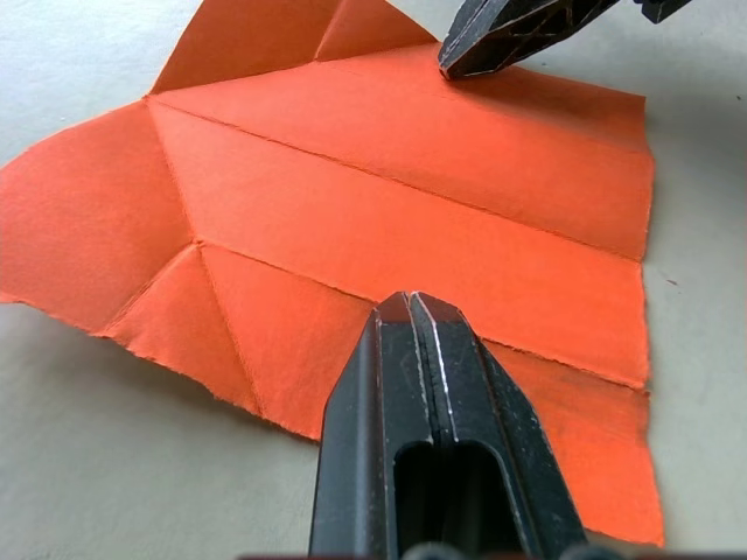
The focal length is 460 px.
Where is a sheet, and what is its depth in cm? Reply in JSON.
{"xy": [385, 197], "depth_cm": 11.9}
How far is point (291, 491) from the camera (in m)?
0.083
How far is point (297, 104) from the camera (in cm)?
13.4
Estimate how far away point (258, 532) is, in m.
0.079
